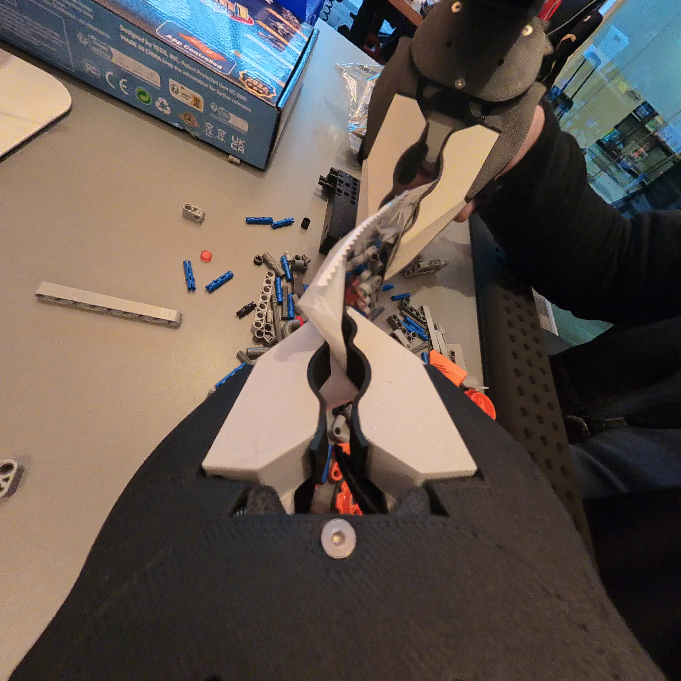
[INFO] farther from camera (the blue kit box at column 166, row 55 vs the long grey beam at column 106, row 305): blue kit box
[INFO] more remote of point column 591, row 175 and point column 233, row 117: point column 591, row 175
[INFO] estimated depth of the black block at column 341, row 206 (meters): 0.28
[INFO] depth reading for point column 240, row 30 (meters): 0.26
